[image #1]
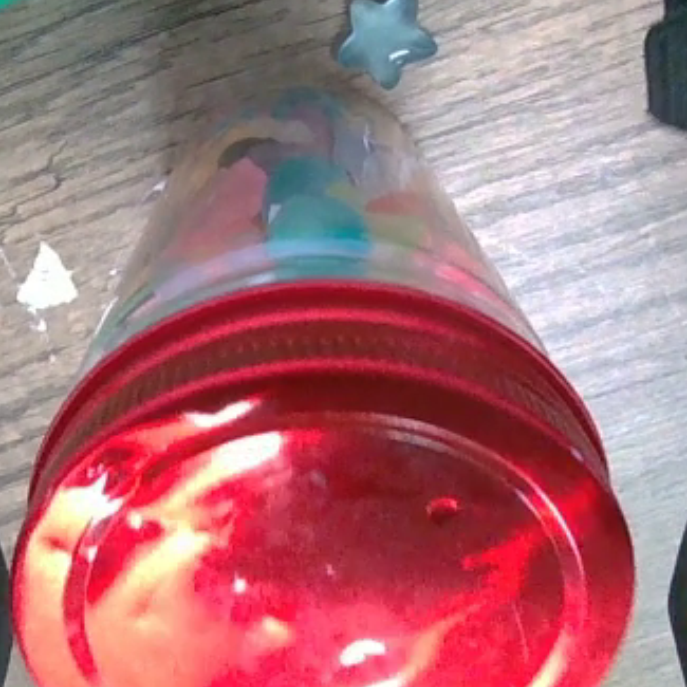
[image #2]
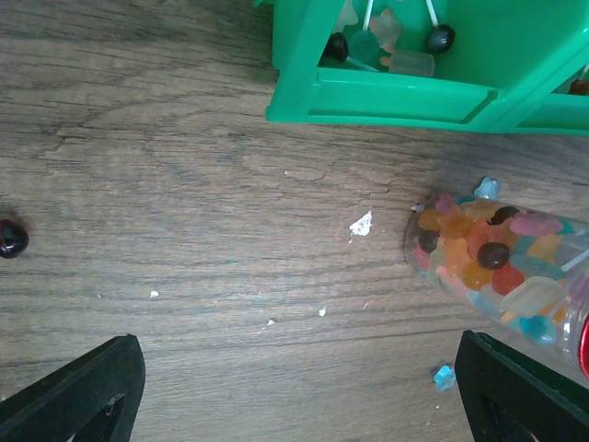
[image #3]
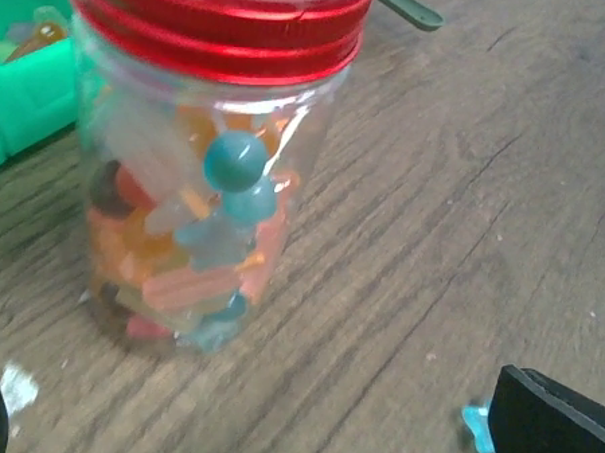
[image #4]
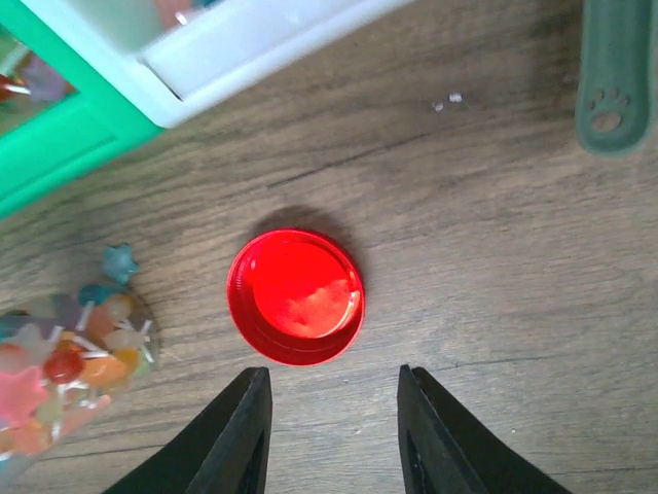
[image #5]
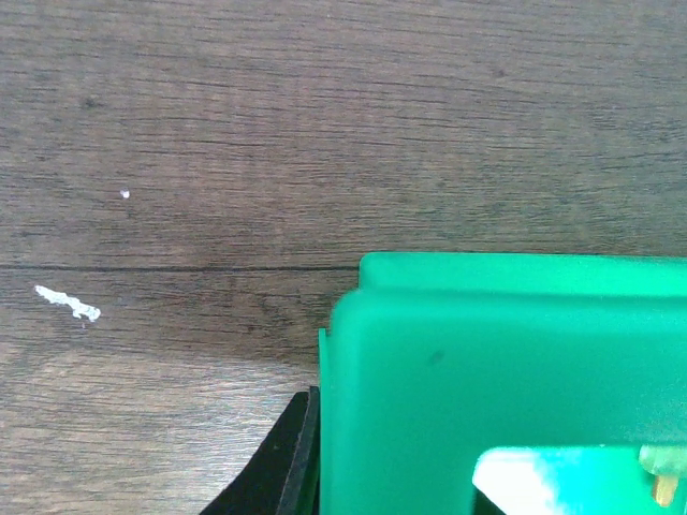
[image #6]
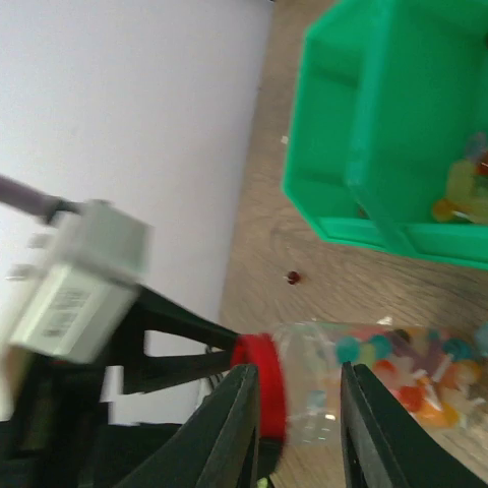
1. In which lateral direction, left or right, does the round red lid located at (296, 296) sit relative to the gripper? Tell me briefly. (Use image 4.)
Left, I think.
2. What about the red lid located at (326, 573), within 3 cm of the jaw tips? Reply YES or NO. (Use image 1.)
YES.
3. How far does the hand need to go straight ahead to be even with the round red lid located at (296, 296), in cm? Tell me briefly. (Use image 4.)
Something like 9.4 cm.
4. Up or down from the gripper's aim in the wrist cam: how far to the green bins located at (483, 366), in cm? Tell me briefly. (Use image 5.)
A correction of 4.0 cm up.
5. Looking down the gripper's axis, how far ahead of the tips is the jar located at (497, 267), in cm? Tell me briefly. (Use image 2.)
7.9 cm from the fingertips.
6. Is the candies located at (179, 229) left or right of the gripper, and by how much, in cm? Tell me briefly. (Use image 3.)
Approximately 1.7 cm to the left.
